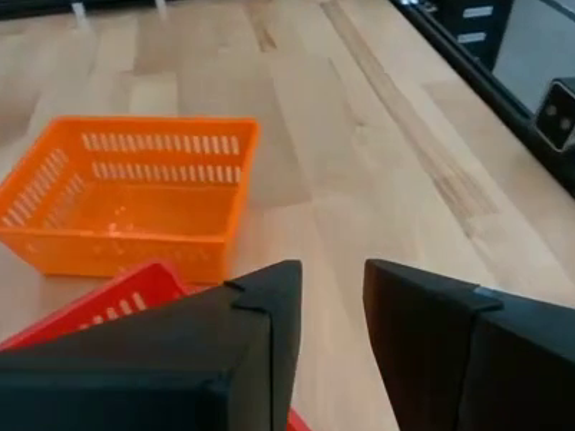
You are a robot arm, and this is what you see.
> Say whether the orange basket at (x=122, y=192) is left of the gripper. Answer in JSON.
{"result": true}
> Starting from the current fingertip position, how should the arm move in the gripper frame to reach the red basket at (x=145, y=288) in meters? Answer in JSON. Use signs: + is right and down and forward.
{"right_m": -0.085, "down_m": 0.066, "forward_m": 0.113}
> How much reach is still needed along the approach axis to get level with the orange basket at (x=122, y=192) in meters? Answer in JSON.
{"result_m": 0.250}
